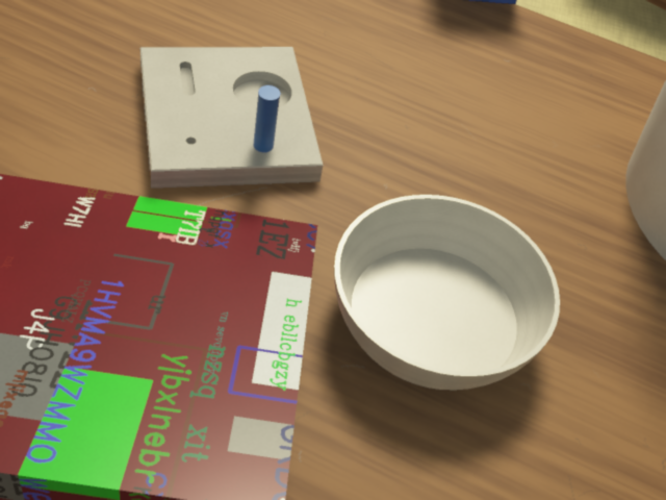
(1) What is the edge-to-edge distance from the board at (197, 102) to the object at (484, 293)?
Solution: 4 cm.
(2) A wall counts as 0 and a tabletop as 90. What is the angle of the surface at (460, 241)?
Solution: 27°.
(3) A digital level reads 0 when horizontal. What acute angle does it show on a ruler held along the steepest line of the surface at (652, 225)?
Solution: 86°.
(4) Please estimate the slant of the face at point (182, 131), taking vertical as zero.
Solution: 90°.
